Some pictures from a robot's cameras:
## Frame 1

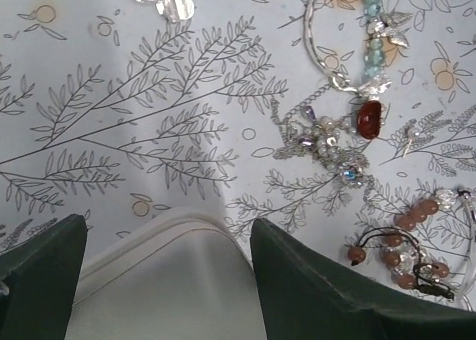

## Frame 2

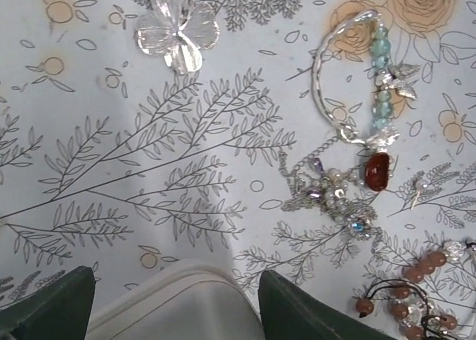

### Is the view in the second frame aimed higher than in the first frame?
yes

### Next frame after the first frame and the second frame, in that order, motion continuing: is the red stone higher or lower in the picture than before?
lower

